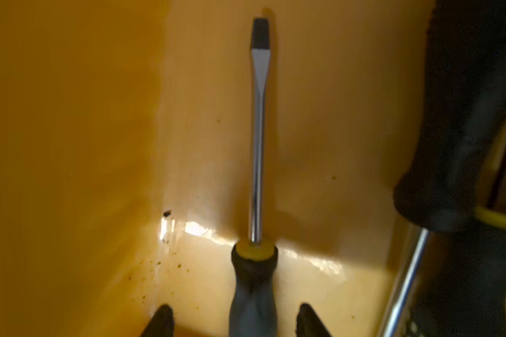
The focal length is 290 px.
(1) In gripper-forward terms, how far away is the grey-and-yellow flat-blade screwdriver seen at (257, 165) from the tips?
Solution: Approximately 32 mm.
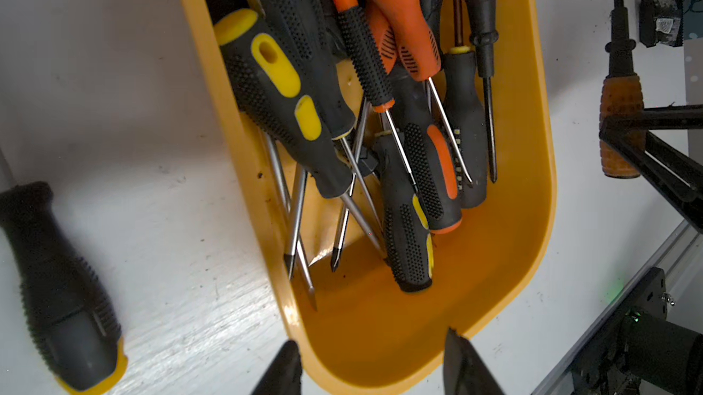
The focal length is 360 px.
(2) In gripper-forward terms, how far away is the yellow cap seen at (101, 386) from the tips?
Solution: Approximately 18 mm.
